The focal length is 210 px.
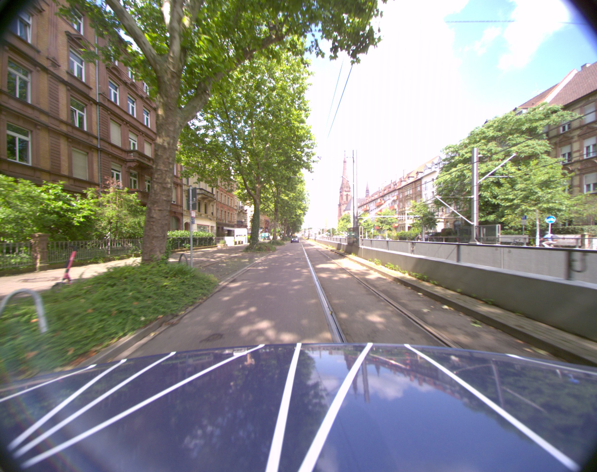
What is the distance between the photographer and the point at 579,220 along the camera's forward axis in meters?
22.7

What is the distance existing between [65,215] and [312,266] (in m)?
11.8

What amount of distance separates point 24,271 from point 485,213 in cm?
3824

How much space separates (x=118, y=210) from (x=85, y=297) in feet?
33.7

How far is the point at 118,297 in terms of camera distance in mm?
3998

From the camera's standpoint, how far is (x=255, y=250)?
1917 centimetres

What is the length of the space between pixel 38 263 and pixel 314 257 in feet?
44.2

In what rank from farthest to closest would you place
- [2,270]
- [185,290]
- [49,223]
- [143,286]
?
1. [49,223]
2. [2,270]
3. [185,290]
4. [143,286]

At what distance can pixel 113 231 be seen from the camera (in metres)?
14.0

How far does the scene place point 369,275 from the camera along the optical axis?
8.24 meters

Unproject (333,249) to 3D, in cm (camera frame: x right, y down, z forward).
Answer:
(341, 115, 2127)

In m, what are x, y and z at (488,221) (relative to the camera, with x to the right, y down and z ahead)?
(25.16, -2.22, 27.98)

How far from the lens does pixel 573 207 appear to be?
775 inches

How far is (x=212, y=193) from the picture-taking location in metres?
36.1

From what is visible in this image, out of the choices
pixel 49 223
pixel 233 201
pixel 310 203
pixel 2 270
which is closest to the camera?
pixel 2 270

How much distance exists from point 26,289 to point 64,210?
16.8ft

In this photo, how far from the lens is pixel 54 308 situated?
3.64m

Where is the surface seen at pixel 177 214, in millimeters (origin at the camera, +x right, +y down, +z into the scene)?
(-16141, -3082, 27754)

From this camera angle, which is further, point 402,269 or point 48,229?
point 48,229

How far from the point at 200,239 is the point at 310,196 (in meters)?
48.7

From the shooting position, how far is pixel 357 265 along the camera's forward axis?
10.8m

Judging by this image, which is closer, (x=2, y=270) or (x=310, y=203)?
(x=2, y=270)

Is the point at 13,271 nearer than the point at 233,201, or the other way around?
the point at 13,271
